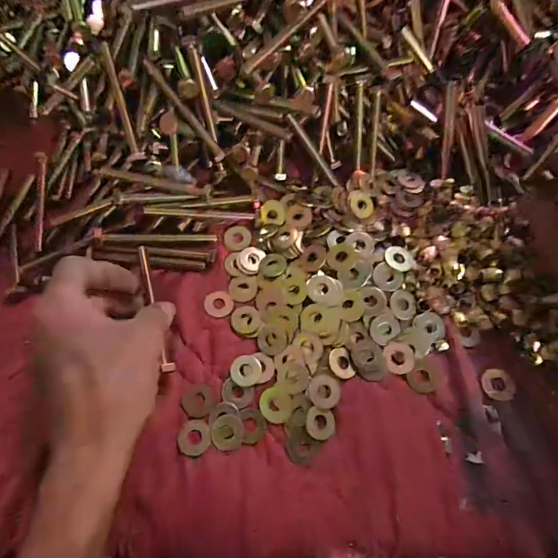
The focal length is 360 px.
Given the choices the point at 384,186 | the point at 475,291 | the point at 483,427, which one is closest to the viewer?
the point at 483,427

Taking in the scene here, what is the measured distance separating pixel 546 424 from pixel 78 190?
462mm

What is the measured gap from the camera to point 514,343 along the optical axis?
1.002 feet

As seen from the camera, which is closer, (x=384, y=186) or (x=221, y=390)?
(x=221, y=390)

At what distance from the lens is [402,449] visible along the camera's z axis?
0.269 m

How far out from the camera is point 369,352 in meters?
0.292

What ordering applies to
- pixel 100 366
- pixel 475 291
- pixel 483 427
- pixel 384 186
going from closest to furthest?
pixel 100 366, pixel 483 427, pixel 475 291, pixel 384 186

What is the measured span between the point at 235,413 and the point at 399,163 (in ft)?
0.943

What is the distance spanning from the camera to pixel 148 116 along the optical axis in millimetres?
313

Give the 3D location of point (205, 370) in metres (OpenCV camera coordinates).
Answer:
(-0.059, 0.073, 0.279)

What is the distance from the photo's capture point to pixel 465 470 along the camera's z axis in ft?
0.861

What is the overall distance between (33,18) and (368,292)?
455 millimetres

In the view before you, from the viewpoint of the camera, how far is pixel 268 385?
0.278 meters

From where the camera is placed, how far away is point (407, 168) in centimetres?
37.2

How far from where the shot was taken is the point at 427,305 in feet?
1.005

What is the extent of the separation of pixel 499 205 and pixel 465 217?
5.1 cm

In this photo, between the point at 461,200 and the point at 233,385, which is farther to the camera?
the point at 461,200

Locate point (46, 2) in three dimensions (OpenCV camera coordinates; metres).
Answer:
(-0.254, -0.302, 0.378)

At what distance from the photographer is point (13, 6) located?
380 mm

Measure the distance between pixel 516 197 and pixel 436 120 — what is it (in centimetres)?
10.4

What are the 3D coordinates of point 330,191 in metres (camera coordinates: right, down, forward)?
(0.047, -0.082, 0.342)

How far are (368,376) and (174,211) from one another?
0.705 ft
